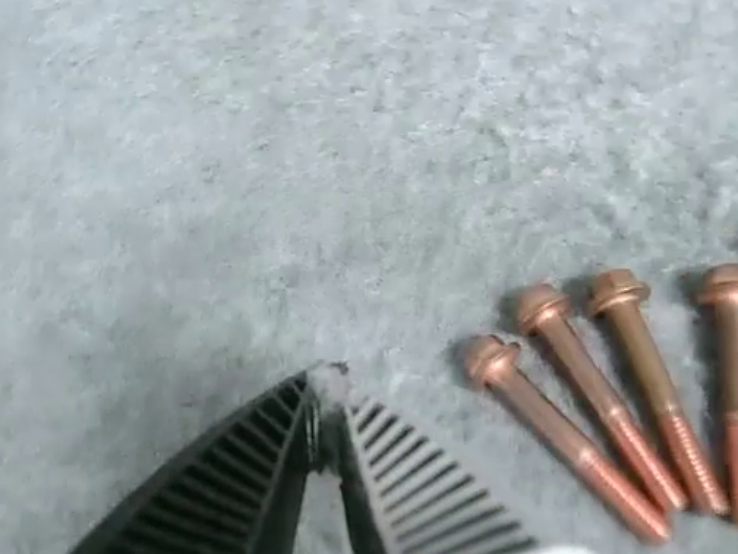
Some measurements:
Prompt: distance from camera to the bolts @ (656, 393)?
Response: About 0.190 metres from the camera.

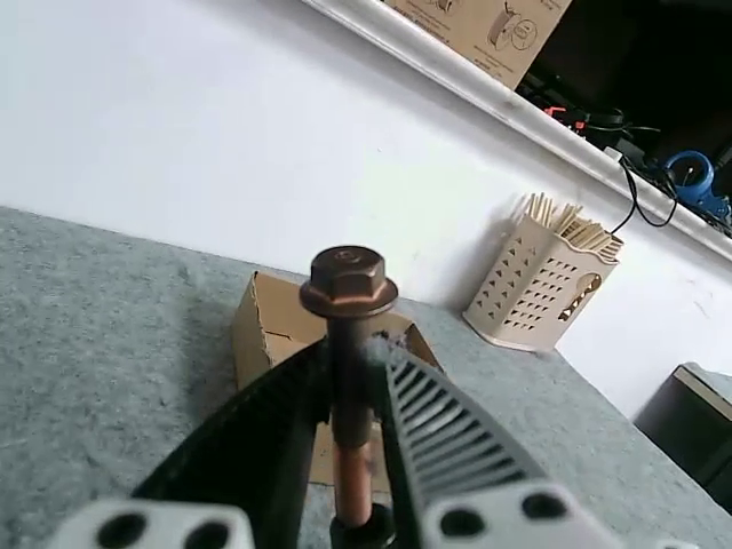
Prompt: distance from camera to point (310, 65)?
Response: About 0.464 metres from the camera.

